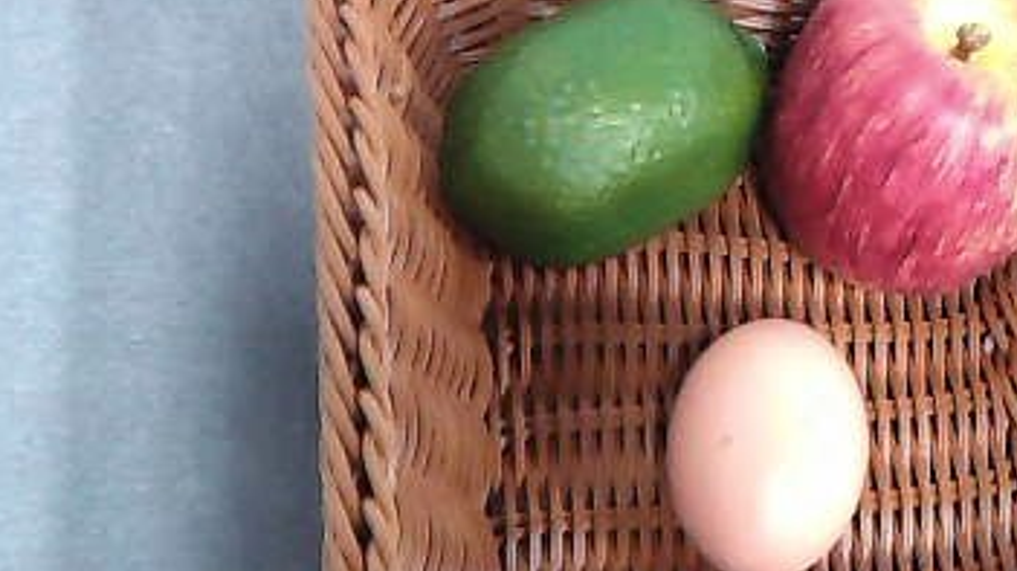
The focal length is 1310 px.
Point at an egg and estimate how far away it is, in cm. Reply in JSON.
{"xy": [769, 421], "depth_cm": 27.5}
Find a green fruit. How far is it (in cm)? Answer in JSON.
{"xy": [607, 120], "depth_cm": 27.8}
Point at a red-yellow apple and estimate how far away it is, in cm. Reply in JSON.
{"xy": [943, 88], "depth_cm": 27.5}
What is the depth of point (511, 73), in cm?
27.9
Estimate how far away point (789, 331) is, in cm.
29.2
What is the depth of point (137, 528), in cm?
29.1
